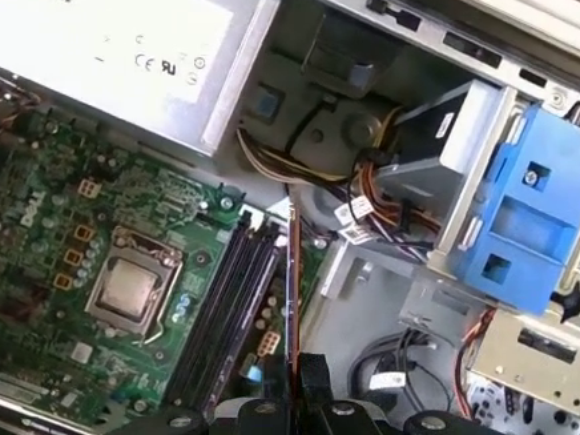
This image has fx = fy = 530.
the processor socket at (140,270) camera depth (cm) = 37
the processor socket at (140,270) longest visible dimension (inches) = 3
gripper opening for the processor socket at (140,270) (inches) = 2
